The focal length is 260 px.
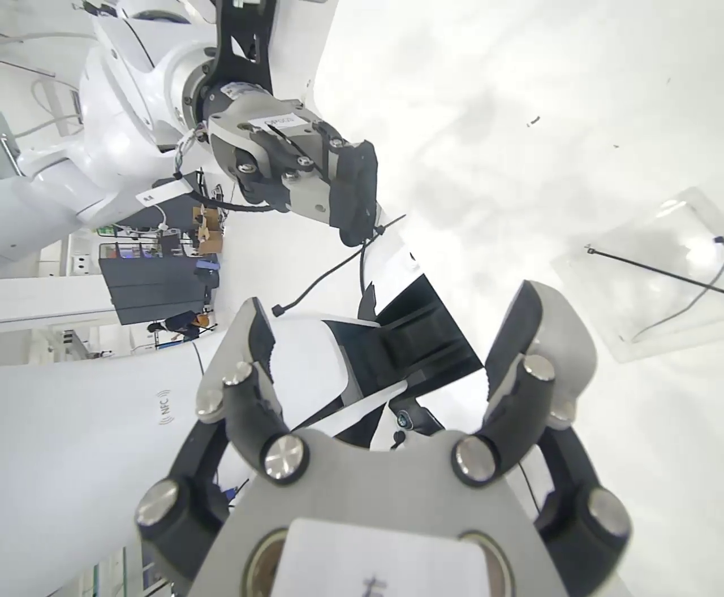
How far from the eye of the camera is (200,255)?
14.468 feet

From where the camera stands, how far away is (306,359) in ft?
1.294

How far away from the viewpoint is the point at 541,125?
248 mm

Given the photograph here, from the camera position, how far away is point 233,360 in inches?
3.48

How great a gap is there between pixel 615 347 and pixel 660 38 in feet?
0.798

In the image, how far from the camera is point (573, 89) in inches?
8.97

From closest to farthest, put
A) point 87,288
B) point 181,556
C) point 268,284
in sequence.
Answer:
point 181,556, point 268,284, point 87,288

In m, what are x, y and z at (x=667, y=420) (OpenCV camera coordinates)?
(0.225, 0.112, 0.199)

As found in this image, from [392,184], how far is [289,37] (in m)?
2.514

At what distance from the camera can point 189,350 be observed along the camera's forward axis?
35.0 cm

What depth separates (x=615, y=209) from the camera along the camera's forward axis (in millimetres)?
214

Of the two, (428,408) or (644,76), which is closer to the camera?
(644,76)

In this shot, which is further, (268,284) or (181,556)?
(268,284)

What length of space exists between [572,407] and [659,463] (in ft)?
0.819

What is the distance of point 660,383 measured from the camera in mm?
201

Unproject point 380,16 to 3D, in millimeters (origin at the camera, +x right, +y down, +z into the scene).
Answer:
(-5, -405, 389)

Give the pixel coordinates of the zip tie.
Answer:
(278, 309)

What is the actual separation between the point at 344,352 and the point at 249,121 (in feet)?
2.243
